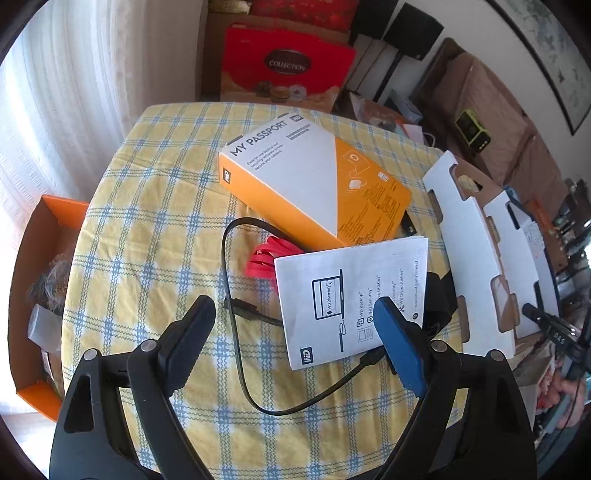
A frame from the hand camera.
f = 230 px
the spot at column 158, row 160 distance to camera (cm): 18.8
farther item, the spot at column 192, row 393 vs the spot at column 149, row 142: spot at column 149, row 142
estimated 3D distance, the spot at column 192, row 393 to the spot at column 149, row 142 (cm): 24.0
the spot at column 244, row 340 z distance from camera (cm): 13.7
the spot at column 308, row 385 camera distance (cm): 13.0
